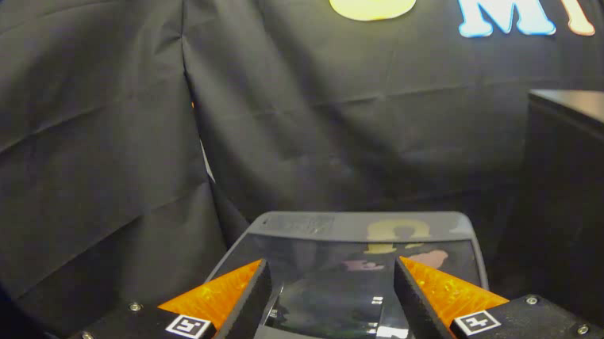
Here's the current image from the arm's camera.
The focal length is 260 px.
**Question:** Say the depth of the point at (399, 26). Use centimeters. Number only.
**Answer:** 58.2

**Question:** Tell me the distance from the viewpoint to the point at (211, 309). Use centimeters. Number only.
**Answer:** 9.5

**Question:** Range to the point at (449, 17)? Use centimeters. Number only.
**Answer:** 53.0

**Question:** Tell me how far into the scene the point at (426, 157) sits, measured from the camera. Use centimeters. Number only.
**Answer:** 66.8

